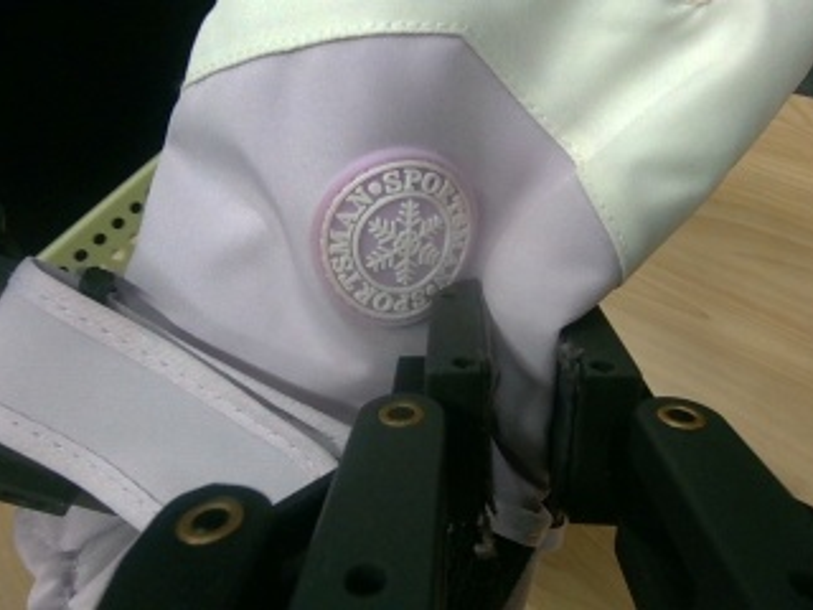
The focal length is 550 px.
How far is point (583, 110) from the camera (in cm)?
9.2
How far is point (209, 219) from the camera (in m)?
0.09
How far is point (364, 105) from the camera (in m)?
0.09
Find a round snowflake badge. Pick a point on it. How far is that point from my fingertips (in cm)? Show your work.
Where the fingertips would meet: at (497, 347), depth ≈ 11.2 cm
Round snowflake badge: at (397, 222), depth ≈ 9.5 cm
Forward = object depth - fingertip depth = 9.5 - 11.2 = -1.7 cm
Right of the fingertips ≈ -1.8 cm
Down from the fingertips ≈ -2.3 cm
Distance = √(forward² + right² + down²) = √((-1.7)² + (-1.8)² + (-2.3)²) = 3.4 cm
